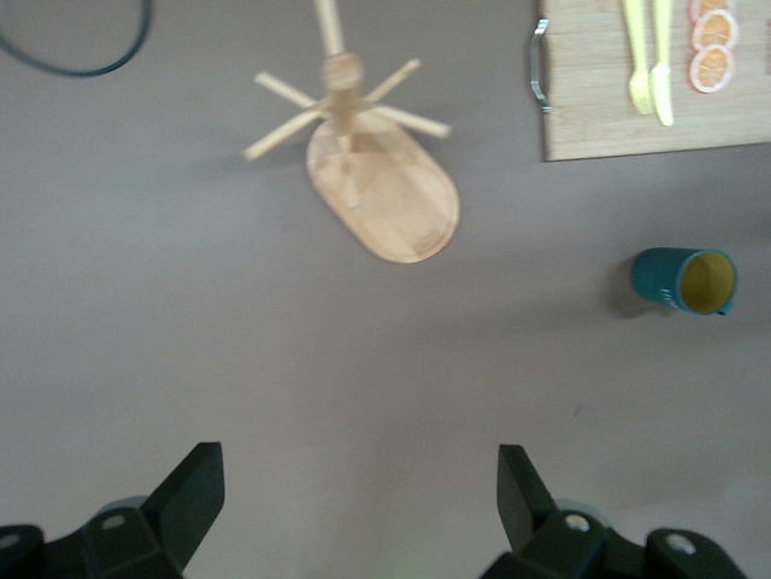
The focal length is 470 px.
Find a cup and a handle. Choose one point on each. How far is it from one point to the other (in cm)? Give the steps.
Cup: pixel (692, 292), depth ~ 63.1 cm
Handle: pixel (542, 27), depth ~ 58.8 cm
Gap across the image ~ 40.0 cm
Depth gap = 63.1 - 58.8 = 4.3 cm
Distance = sqrt(gap across the image**2 + depth gap**2) = sqrt(40.0**2 + 4.3**2) = 40.2 cm
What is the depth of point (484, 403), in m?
0.667
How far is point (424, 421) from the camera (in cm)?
66.2
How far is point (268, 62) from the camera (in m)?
0.575
